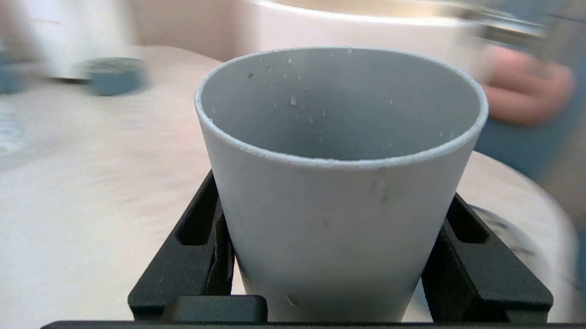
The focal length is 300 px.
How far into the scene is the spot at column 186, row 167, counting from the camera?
Somewhere near 18.8 in.
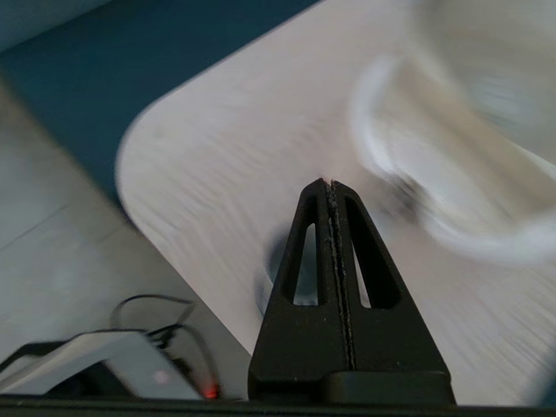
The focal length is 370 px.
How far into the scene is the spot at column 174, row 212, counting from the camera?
Somewhere near 20.9 in.
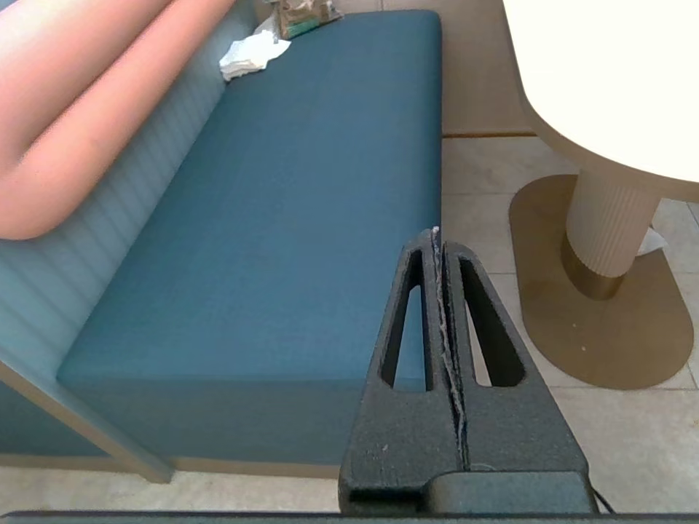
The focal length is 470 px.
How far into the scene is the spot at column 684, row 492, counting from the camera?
Somewhere near 32.1 in.
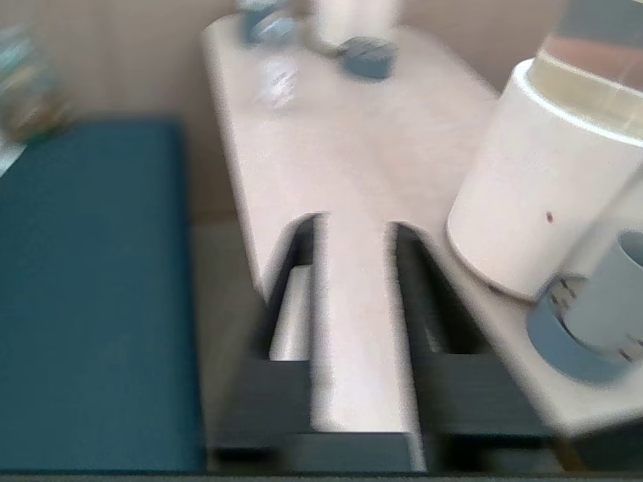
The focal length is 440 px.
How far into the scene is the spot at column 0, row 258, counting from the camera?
Somewhere near 32.3 in.
